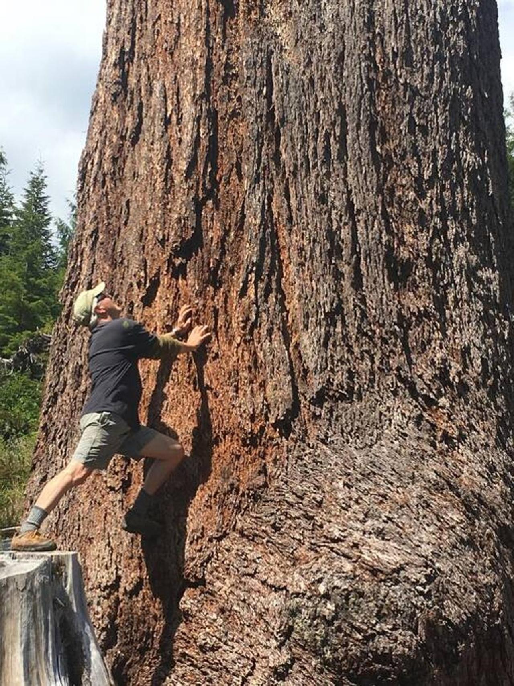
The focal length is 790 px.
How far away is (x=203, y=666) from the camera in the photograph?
3.59 metres

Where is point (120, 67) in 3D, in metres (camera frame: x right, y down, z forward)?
(-0.86, -1.74, 4.96)

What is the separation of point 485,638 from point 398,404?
1.11 meters

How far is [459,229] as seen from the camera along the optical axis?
4.26m

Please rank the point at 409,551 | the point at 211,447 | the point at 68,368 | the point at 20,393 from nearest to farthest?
the point at 409,551 → the point at 211,447 → the point at 68,368 → the point at 20,393

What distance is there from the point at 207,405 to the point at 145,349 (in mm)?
461

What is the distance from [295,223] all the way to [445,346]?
1006 millimetres

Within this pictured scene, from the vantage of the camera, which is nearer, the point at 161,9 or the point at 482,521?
the point at 482,521

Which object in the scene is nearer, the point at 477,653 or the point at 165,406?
the point at 477,653

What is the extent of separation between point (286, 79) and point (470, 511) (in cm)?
251

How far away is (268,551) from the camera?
11.7 feet

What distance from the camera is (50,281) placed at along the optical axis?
2716 cm

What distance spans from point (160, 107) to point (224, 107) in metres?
0.40

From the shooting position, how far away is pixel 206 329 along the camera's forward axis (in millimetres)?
4168

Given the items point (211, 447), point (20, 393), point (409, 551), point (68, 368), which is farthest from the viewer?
point (20, 393)

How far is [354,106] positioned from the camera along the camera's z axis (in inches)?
170

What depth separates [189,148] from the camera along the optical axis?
14.5ft

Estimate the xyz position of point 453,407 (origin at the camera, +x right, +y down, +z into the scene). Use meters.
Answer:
(0.97, 0.32, 3.88)

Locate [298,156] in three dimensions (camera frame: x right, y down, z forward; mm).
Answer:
(222, -1009, 4250)

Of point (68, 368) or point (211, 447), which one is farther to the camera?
point (68, 368)

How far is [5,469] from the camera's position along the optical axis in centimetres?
1345

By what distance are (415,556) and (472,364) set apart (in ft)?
3.66

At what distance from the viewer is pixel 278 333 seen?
157 inches
